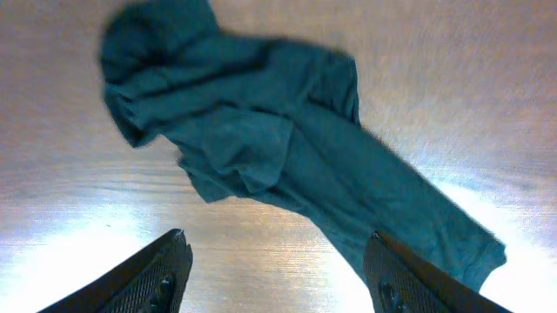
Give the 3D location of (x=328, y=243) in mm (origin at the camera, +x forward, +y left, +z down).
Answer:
(320, -60, 100)

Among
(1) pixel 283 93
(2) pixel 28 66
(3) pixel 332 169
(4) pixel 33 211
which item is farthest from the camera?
(4) pixel 33 211

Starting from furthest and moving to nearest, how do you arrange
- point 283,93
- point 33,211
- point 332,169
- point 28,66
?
1. point 33,211
2. point 28,66
3. point 332,169
4. point 283,93

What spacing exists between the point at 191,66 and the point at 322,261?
0.839ft

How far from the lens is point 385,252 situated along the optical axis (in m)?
0.079

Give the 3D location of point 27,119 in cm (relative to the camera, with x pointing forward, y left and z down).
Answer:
(33.5, 29.8, -4.3)

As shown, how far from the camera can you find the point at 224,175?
292 millimetres

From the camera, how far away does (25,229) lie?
1.169 feet

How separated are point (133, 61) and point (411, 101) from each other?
0.290m

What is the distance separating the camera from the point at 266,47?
0.942ft

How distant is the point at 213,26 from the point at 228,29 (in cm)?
1.5

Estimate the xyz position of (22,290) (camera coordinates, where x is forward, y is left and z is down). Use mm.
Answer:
(370, 334, 179)

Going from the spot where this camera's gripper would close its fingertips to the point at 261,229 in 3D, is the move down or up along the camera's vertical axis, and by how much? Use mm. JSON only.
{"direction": "down", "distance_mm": 50}

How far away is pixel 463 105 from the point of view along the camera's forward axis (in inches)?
11.24

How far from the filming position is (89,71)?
319 millimetres

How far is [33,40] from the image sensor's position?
1.051 feet

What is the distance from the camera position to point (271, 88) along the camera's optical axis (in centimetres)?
26.5

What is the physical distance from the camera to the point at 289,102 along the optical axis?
270 mm

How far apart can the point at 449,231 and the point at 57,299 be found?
1.606ft

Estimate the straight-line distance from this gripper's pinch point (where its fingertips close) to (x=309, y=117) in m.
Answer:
0.198

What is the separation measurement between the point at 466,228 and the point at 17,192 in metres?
0.530

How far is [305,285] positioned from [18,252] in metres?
0.369

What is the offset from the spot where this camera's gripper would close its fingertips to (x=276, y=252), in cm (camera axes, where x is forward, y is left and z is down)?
(23.3, -0.1, 7.8)

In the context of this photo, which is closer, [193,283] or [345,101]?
[345,101]

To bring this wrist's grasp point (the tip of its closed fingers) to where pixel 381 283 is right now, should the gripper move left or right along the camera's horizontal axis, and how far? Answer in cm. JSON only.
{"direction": "right", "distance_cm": 3.1}

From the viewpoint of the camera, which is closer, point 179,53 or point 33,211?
point 179,53
